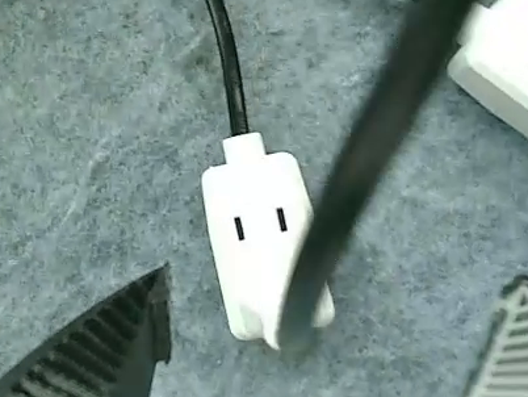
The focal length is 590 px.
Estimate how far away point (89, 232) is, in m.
0.190
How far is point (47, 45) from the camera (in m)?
0.195
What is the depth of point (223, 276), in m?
0.167
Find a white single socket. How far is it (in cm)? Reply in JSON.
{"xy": [262, 237], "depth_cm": 16.3}
